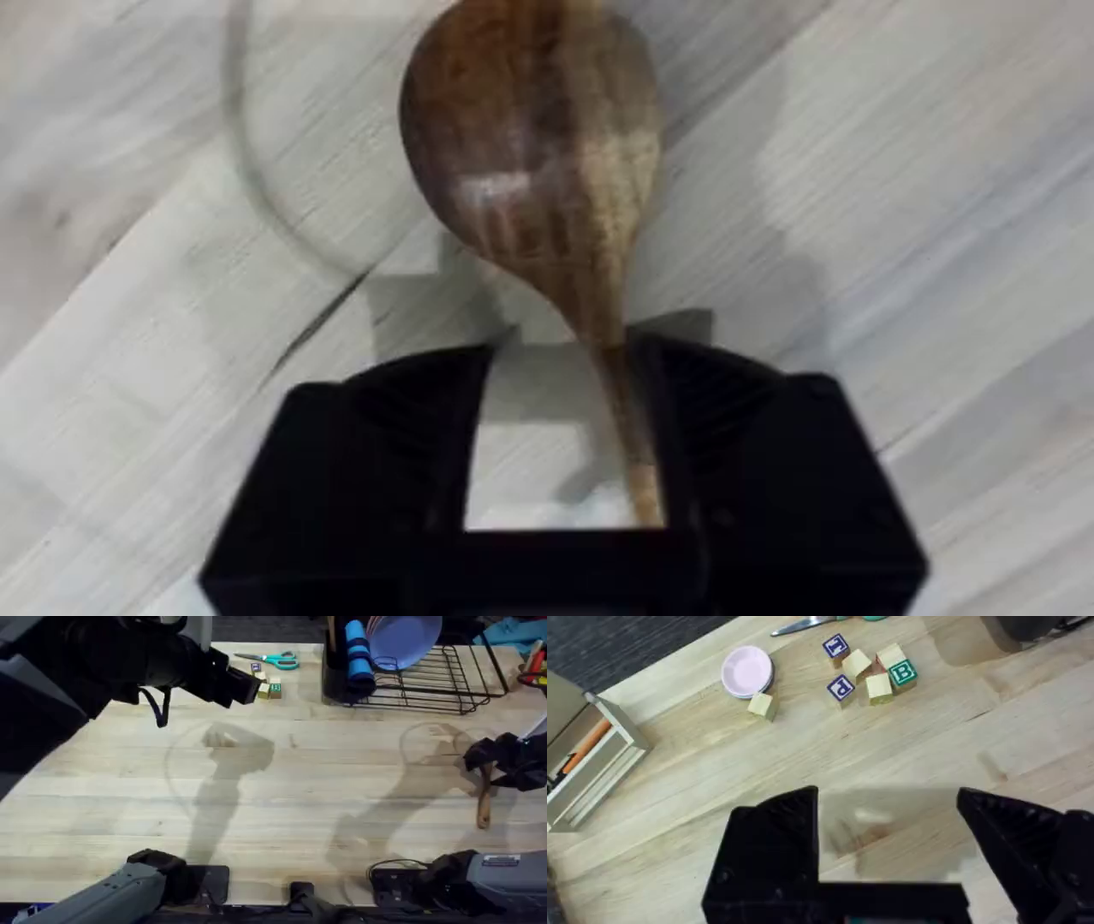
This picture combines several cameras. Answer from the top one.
Looking at the spot at pixel <1055, 363> and the wooden spoon seen at <538, 154>, what sits nearer the lens is the wooden spoon seen at <538, 154>.
Straight-line distance, the spot at pixel <165, 508> to the wooden spoon seen at <538, 154>: 7.3 in.
Comparing the spot at pixel <930, 520> and the spot at pixel <267, 46>, the smaller distance from the camera belongs to the spot at pixel <267, 46>.
Of the two, the spot at pixel <589, 131> and the spot at pixel <1007, 129>, the farther is the spot at pixel <1007, 129>.
